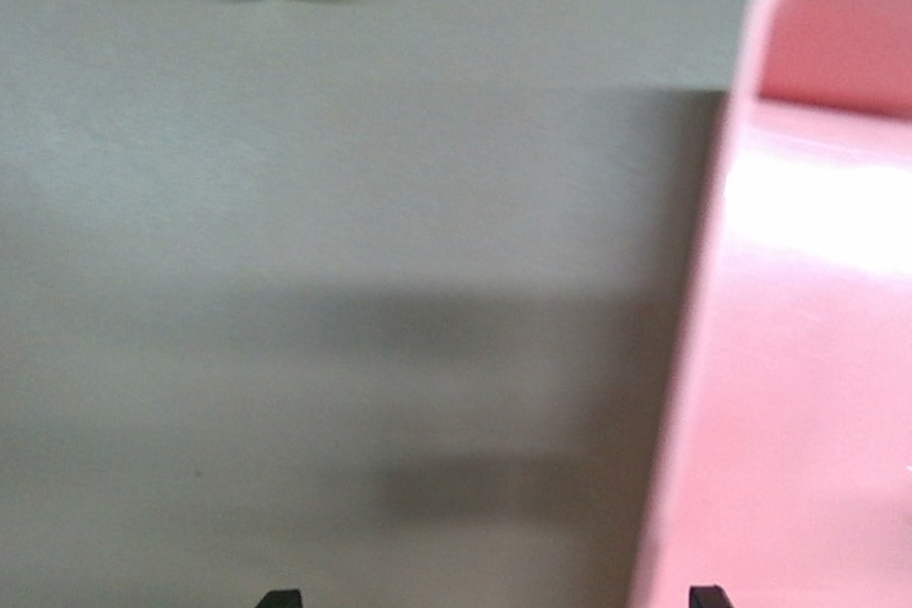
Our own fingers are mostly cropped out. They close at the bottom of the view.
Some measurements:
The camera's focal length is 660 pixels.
sideways and vertical correction to aim the gripper at the pink bin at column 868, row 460?
(A) 6.2 in to the right; 0.1 in up
(B) 6.2 in to the left; 0.1 in up
Answer: (A)
tcp to the pink bin along the approach axis, how far
(A) 4.8 in
(B) 8.1 in
Answer: (A)
